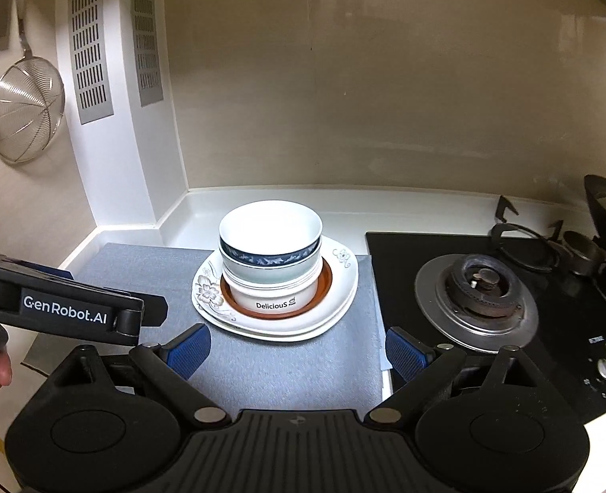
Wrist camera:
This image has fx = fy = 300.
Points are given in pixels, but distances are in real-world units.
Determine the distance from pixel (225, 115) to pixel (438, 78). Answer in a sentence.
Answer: It comes to 400 mm.
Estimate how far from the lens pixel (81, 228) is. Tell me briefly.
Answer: Maybe 436 mm.
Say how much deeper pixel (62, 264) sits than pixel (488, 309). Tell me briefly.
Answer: Roughly 68 mm farther from the camera.
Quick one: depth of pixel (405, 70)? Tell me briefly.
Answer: About 440 mm from the camera.
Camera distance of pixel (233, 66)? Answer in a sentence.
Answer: The depth is 453 mm.
